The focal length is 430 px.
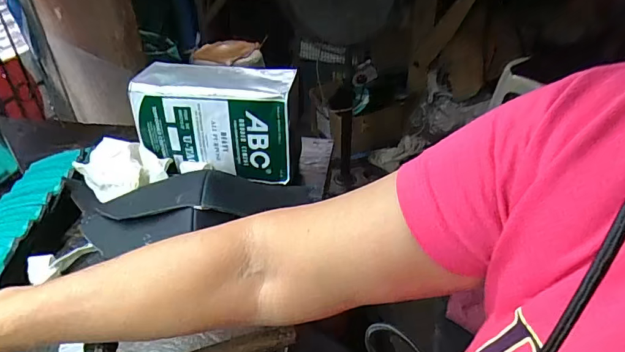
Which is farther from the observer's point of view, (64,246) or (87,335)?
(64,246)

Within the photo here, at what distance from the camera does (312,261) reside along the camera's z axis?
295 millimetres

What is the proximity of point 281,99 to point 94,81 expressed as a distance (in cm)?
140.0

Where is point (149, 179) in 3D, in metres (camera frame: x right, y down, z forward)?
(-0.235, 0.006, 0.619)

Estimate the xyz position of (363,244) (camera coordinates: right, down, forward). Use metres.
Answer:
(0.033, 0.044, 0.276)

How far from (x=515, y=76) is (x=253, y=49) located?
0.95 m

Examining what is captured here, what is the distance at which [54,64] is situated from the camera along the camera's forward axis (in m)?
1.88

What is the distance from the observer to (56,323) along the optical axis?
32.2 centimetres

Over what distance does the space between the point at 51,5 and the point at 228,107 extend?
5.178 ft

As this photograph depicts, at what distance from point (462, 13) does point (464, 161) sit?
1746 mm

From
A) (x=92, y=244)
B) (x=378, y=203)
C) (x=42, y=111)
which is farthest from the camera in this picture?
(x=42, y=111)

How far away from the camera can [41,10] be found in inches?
70.48

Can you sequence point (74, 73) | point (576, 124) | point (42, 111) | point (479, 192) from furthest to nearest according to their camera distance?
point (42, 111)
point (74, 73)
point (479, 192)
point (576, 124)

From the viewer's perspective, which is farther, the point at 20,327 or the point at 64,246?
the point at 64,246

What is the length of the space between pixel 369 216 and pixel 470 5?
1773 millimetres

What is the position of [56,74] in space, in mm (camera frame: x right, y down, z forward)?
(-1129, -447, 1888)

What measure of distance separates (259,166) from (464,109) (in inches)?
60.16

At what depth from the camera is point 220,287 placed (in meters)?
0.32

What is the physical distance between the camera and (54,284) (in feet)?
1.08

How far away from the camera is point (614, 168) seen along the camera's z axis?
0.20 metres

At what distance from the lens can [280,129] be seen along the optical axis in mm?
596

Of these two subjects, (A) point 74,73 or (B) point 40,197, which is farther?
(A) point 74,73

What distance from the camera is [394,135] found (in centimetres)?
196.0
